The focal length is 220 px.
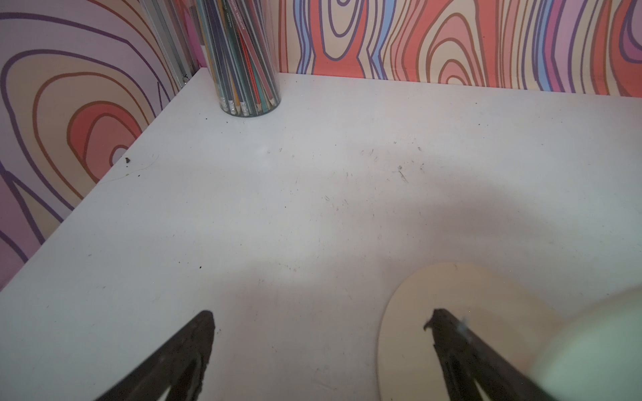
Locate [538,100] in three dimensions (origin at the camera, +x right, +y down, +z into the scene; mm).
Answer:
(340, -142, 351)

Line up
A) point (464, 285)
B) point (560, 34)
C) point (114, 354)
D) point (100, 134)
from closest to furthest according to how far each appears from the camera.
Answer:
1. point (114, 354)
2. point (464, 285)
3. point (100, 134)
4. point (560, 34)

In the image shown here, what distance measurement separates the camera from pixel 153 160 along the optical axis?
239 millimetres

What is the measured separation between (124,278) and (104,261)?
2.5 cm

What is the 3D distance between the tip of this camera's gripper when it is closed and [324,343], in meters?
0.063

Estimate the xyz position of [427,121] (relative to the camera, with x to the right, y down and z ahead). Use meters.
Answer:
(0.143, -0.097, 0.306)

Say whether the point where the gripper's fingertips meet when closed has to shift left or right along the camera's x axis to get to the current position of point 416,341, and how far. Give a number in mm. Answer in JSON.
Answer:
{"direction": "right", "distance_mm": 61}

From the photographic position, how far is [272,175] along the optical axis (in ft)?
0.767

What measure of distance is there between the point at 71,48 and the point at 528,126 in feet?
1.829

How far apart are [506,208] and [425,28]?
29.3 cm

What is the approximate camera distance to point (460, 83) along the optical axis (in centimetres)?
40.8

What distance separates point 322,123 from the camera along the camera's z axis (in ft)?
0.958

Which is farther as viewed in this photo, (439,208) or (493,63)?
(493,63)

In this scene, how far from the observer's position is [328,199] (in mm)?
217

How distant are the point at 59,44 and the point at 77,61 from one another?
0.061 feet

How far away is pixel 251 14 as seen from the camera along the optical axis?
0.748 ft

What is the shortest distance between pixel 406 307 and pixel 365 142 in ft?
0.582

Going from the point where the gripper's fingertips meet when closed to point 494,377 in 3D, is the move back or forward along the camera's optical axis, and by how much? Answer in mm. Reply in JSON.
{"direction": "back", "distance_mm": 33}

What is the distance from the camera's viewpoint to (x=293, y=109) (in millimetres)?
309

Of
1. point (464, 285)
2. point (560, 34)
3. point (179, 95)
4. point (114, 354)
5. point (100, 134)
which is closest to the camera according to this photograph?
point (114, 354)

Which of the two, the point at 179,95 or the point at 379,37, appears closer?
the point at 179,95

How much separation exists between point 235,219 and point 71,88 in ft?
0.770

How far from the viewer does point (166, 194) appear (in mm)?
213

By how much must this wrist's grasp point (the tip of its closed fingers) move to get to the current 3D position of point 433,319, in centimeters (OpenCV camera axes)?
(4.7, -0.1, 0.0)

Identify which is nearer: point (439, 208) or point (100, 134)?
point (439, 208)

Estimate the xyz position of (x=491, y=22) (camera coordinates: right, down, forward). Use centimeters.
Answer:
(26.0, -25.2, 34.5)

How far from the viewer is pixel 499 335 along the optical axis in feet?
0.484
